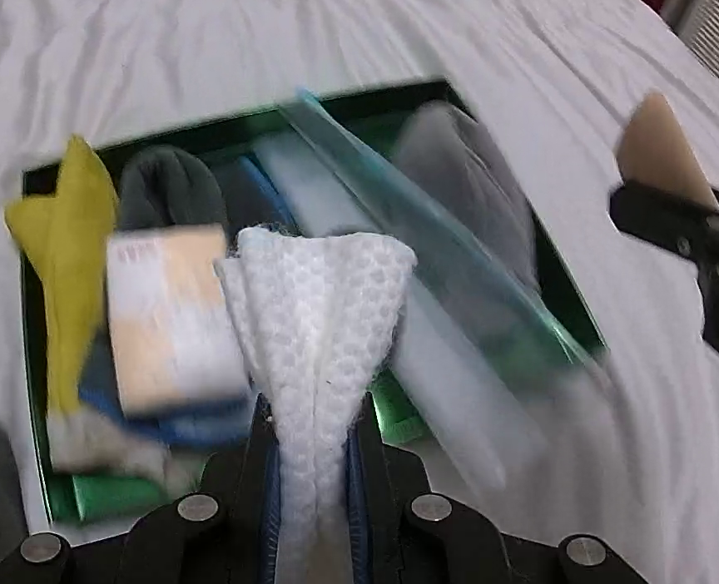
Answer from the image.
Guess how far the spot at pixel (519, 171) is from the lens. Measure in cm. 33.1 centimeters
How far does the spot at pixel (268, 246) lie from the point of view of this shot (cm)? 12.8 centimeters
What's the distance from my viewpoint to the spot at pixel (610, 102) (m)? 0.381 meters
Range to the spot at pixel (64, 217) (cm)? 23.5 centimeters
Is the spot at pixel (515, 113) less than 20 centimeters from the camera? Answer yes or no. no
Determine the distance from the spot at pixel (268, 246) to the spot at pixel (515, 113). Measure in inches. 11.7 inches
